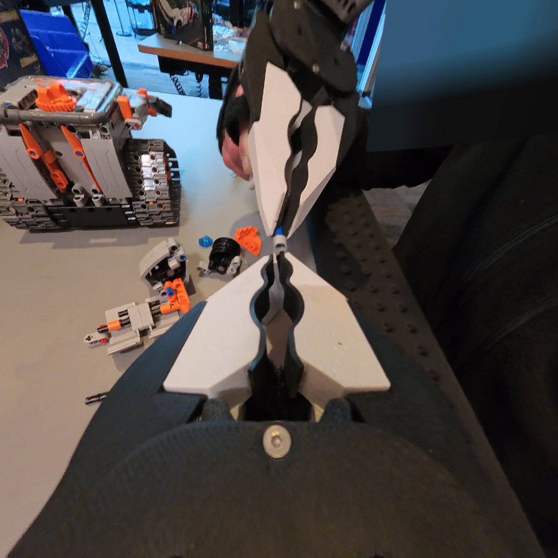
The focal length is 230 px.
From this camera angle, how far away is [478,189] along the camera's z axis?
0.23 meters

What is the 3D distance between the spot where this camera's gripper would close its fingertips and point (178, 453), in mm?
118

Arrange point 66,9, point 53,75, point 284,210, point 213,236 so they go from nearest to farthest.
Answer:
point 284,210 < point 213,236 < point 53,75 < point 66,9

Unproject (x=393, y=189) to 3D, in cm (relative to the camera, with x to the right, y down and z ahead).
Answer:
(98.9, -76.9, 202.0)

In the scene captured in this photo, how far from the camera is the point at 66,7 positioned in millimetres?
2375

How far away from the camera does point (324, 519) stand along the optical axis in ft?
0.13

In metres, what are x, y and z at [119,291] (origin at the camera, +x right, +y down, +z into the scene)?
(-0.153, 0.012, 0.224)

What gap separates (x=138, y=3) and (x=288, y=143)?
5.47 metres

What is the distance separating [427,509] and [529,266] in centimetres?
21.2

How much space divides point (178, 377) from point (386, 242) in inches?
11.29

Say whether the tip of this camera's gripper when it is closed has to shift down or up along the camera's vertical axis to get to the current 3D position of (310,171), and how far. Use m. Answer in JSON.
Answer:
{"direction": "up", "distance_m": 0.052}

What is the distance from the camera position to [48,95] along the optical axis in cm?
19.4

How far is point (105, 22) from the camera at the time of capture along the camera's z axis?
1026 mm

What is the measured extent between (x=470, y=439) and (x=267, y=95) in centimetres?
26.4

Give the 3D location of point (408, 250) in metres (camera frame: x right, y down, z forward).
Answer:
(0.162, -0.036, 0.292)

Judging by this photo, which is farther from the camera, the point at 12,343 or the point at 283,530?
the point at 12,343

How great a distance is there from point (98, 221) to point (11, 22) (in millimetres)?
318

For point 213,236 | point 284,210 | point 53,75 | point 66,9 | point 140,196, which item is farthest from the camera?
point 66,9

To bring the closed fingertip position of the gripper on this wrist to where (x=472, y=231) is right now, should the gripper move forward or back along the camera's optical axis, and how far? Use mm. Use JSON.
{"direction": "forward", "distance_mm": 66}

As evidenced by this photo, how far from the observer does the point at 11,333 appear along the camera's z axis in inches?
7.43

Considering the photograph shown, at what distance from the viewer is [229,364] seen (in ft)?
0.23

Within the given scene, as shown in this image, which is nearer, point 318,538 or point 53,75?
point 318,538

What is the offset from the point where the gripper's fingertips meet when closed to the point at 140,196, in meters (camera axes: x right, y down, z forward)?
(-0.146, -0.071, 0.096)

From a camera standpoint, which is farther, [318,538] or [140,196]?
[140,196]

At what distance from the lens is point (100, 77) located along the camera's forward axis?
8.021 ft

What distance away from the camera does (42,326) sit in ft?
0.64

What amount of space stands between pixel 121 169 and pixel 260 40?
0.528 feet
